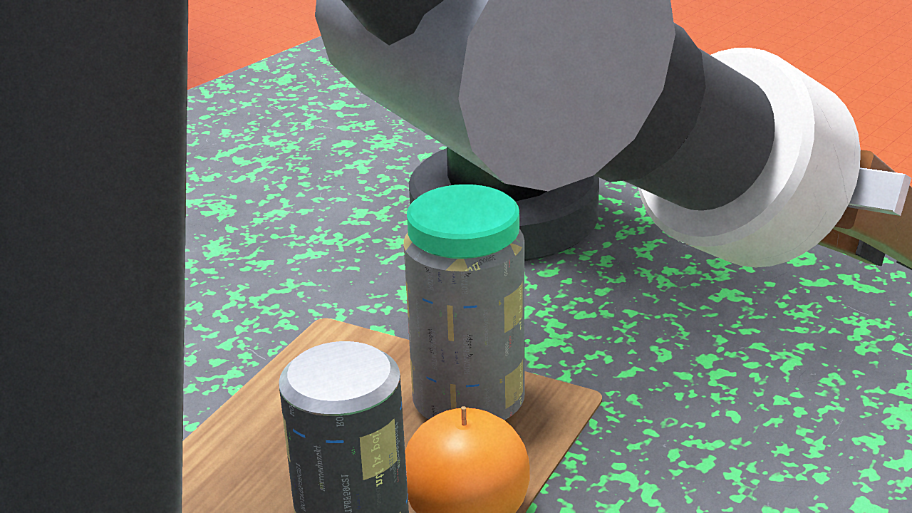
ok so point <883, 33> and the jar @ <465, 301>, which one is further away from the camera in this shot
Options: point <883, 33> | the jar @ <465, 301>
point <883, 33>
Say the depth of point <254, 478>.
Options: 118.1 cm | 70.8 cm
70.8 cm
Next: point <149, 452> or point <841, 89>, which is closer to the camera?
Options: point <841, 89> | point <149, 452>
point <149, 452>
Pick the farther one: point <472, 355> or point <219, 63>.
Options: point <472, 355> | point <219, 63>
point <219, 63>
